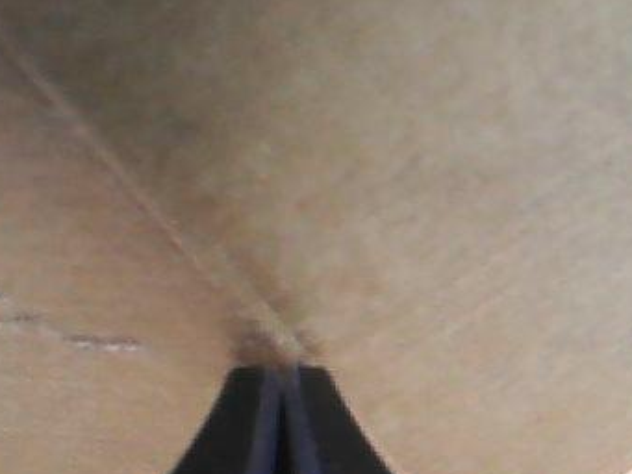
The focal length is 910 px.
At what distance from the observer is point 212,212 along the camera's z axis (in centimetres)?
9.8

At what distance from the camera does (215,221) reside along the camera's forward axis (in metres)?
0.099

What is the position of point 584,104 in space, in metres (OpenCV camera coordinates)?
(0.033, -0.017, 0.116)

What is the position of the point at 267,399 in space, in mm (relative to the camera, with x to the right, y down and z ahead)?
(-6, 19, 107)

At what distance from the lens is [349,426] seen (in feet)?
0.333

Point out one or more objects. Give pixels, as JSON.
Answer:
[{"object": "box", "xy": [419, 65]}]

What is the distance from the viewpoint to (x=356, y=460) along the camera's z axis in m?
0.094

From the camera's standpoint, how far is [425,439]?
0.501 feet

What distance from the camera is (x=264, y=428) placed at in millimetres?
100

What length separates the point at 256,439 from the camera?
3.82 inches

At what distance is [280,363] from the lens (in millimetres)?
118
